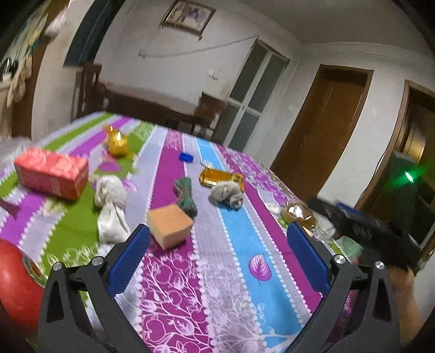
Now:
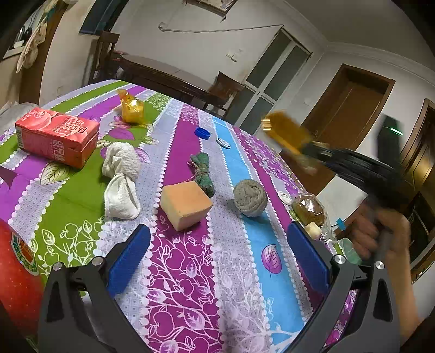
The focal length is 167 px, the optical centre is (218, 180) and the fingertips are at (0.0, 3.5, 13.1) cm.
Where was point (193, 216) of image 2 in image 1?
[175, 235]
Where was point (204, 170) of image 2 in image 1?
[186, 193]
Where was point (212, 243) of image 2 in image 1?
[198, 258]
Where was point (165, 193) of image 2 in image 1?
[149, 217]
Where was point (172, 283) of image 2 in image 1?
[162, 295]
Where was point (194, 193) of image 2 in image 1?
[176, 214]
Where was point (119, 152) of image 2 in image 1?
[107, 185]
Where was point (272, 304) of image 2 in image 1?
[263, 310]
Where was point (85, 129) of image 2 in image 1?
[76, 166]
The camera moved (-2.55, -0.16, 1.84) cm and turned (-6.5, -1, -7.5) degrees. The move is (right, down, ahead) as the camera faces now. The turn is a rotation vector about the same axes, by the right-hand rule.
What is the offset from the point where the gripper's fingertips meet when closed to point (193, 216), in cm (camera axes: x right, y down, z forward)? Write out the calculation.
Match in image 1: (175, 235)
Lens distortion: too large to triangulate
Estimated depth ≈ 16.4 cm
Right of the camera ≈ -2.6 cm
Down from the camera ≈ 3.7 cm
Offset = (right, down, depth) - fingertips = (-2.6, 3.7, 16.4) - (0.0, 3.5, 13.1) = (-2.6, 0.2, 3.3) cm
Between the fingers? no
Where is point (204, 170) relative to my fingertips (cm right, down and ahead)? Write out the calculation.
Match in image 1: (186, 193)
Lens distortion: small
Without the rotation = (186, 193) rotated by (6.5, 1, 7.5) degrees = (189, 170)
Disparity in x = 189 - 204 = -15 px
Pixels from centre = 189 - 218 = -29 px
Depth = (focal length · move right - pixels from centre · move ahead) / disparity = (167 · (-2.55) - (-29) · 1.84) / (-15) = (-425.85 - (-53.36)) / (-15) = -372.49 / (-15) = 24.8 cm
Right of the camera = (x - centre x) · depth / focal length = (204 - 218) · 24.8 / 167 = -2.1 cm
Down from the camera = (y - centre y) · depth / focal length = (170 - 180) · 24.8 / 167 = -1.5 cm
Offset = (right, down, depth) - fingertips = (-2.1, -1.5, 24.8) - (0.0, 3.5, 13.1) = (-2.1, -5.0, 11.7) cm
Between the fingers? no
